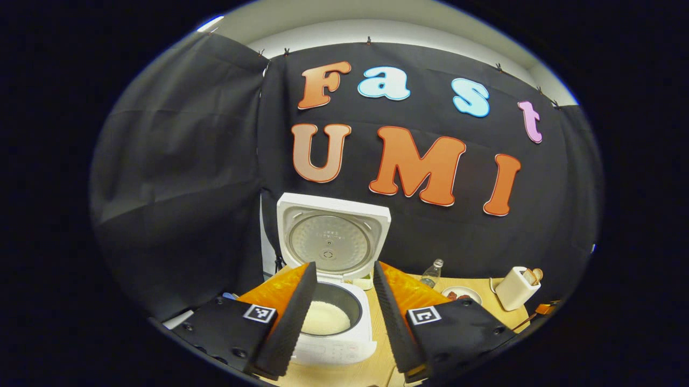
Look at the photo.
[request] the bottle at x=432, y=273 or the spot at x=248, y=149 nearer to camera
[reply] The bottle at x=432, y=273
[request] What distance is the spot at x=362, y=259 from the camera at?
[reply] 38.8 centimeters
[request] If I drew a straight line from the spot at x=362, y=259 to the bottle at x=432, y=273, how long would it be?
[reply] 25.8 centimeters
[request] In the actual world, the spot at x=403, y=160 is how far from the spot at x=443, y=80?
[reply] 47.4 centimeters
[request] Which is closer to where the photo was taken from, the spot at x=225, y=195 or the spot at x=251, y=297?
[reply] The spot at x=251, y=297
